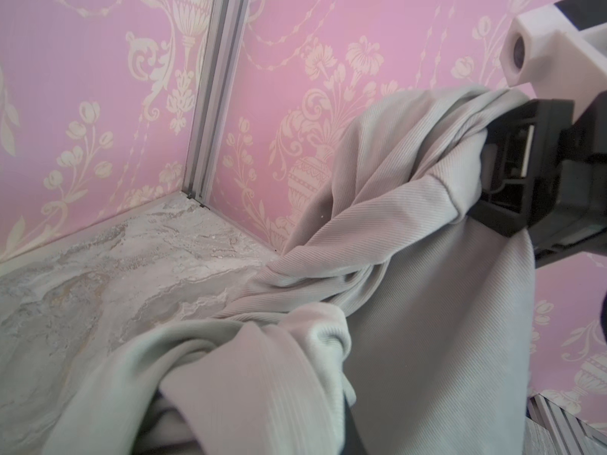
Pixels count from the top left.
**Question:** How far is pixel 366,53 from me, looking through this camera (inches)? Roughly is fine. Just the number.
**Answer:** 13

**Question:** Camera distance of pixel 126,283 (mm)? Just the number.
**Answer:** 316

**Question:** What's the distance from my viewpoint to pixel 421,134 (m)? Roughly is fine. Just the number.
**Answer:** 0.11

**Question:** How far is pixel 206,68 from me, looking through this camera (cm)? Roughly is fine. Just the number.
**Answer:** 40

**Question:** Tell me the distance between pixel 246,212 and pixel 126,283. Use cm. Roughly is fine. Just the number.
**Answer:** 24

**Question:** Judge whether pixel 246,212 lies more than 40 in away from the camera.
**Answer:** No.

